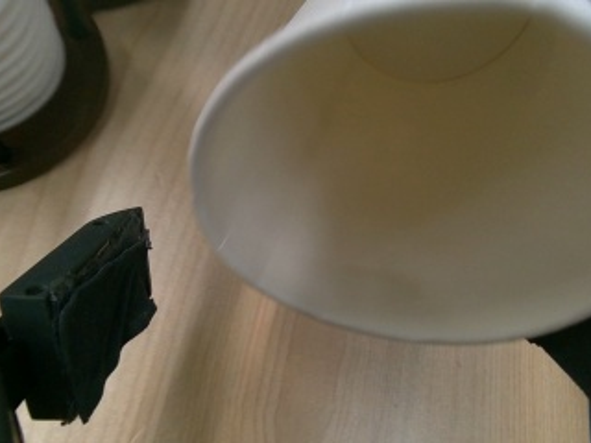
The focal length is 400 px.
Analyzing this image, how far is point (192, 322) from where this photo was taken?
15.4 cm

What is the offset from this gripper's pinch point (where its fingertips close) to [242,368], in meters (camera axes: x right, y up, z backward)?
(-0.026, -0.049, -0.039)

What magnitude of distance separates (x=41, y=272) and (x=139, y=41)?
159 millimetres

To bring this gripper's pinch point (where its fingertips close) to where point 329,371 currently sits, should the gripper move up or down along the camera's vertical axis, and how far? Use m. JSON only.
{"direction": "down", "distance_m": 0.052}

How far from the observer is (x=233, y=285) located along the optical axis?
162mm

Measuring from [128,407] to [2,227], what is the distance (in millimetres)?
84

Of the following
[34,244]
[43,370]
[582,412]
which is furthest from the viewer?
[582,412]

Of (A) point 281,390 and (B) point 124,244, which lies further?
(A) point 281,390

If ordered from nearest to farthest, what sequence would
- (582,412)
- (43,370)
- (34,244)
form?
1. (43,370)
2. (34,244)
3. (582,412)

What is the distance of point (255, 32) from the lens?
0.676ft

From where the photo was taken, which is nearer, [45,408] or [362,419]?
[45,408]

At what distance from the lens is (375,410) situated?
158 millimetres

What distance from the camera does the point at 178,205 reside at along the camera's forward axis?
168mm

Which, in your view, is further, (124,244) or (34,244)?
(34,244)

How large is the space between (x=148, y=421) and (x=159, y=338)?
2.9 centimetres

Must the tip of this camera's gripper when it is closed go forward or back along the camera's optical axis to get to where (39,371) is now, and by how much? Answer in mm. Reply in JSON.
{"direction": "back", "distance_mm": 49}

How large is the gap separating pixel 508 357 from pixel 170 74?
0.657ft

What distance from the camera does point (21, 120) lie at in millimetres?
150

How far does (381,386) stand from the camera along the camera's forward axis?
162 mm

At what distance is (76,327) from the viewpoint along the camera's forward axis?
67mm

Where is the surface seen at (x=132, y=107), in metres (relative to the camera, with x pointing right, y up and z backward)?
(-0.074, 0.051, -0.178)

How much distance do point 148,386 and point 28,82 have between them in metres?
0.120

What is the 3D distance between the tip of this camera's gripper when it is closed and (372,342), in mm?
73

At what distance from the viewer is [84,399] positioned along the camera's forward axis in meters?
0.069

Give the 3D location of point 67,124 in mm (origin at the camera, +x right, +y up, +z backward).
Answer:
(-92, 39, -158)

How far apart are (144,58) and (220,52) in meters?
0.036

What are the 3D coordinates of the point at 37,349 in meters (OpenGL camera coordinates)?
(-0.042, -0.021, -0.064)
